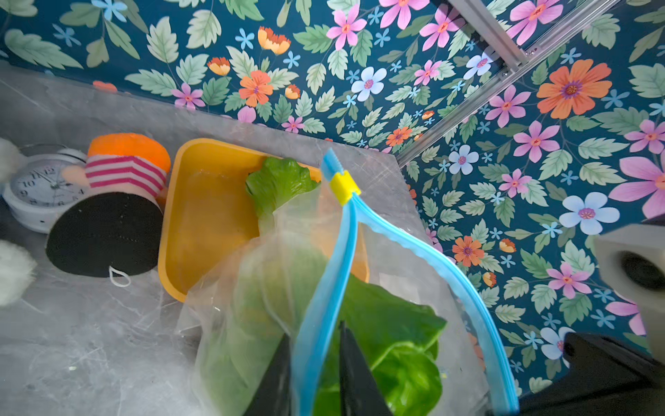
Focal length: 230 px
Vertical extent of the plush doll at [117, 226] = 3.9 inches
